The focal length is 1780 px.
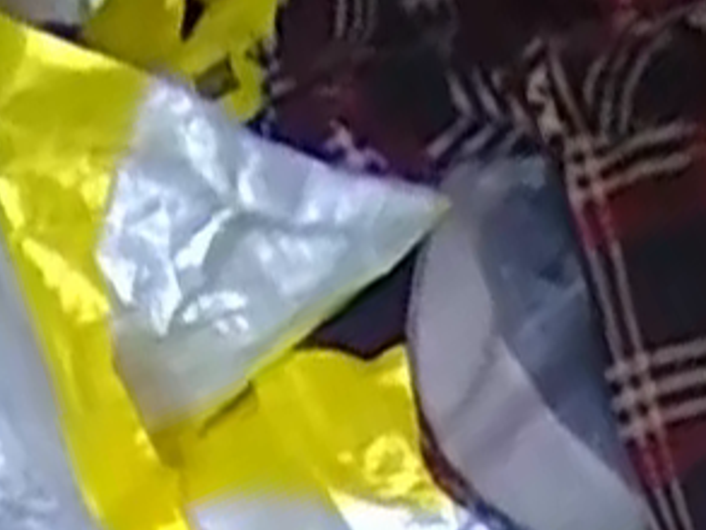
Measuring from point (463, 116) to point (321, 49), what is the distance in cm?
4.6

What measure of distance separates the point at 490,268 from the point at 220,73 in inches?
5.42

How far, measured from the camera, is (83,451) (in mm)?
494

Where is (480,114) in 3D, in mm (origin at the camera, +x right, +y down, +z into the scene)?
(38, -45, 529)

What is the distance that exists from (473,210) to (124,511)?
0.132 m

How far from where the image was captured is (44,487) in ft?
1.737

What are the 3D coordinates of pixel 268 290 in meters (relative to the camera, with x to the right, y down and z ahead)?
(-0.023, 0.007, 0.504)

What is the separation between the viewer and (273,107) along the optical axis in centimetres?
51.8

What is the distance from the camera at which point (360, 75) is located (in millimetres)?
534

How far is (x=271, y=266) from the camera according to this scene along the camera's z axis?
50.1 centimetres

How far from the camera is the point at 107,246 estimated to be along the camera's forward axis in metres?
0.476

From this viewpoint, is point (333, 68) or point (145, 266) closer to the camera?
point (145, 266)

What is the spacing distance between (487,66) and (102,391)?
0.148 metres

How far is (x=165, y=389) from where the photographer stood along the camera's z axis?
0.532 metres

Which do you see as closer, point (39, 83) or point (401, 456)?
point (39, 83)

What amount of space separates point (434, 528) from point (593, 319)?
7.7cm

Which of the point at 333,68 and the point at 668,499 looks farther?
the point at 333,68

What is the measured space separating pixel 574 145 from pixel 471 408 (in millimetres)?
79

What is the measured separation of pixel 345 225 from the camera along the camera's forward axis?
488 millimetres

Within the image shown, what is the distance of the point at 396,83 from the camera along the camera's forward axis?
1.775 ft

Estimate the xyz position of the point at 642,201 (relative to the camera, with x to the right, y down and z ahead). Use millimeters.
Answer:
(79, -17, 480)
